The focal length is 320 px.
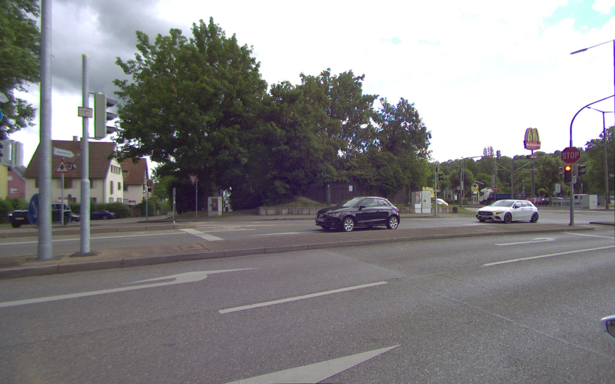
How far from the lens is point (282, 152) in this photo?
957 inches

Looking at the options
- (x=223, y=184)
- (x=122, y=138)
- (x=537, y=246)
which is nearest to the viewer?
(x=537, y=246)

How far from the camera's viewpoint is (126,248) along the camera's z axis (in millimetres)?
6915

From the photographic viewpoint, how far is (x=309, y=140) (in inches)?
920

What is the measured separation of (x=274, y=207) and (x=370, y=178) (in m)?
8.14

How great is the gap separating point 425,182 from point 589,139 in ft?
194

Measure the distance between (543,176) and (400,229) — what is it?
62.8 metres

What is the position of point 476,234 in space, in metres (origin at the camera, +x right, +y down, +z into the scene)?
(6.10, 1.41, 11.57)

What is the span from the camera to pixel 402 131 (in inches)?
1129

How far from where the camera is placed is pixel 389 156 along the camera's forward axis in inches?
1041

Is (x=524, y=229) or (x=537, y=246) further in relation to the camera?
(x=524, y=229)

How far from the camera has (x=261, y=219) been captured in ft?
58.3

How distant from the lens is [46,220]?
20.4ft

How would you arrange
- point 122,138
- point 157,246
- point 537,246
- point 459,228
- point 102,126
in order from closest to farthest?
point 102,126 → point 157,246 → point 537,246 → point 459,228 → point 122,138

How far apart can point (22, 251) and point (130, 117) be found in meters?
18.2

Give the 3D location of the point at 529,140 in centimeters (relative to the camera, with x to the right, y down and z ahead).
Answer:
(4414, -1033, 6346)

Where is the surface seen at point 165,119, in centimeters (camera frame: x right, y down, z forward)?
(-1036, -516, 2258)

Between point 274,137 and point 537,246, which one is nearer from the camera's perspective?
point 537,246

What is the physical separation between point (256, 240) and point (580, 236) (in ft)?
39.6

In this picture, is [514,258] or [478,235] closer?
[514,258]

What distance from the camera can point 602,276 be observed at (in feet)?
19.2

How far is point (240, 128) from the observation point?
2685cm

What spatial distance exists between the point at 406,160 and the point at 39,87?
2556cm
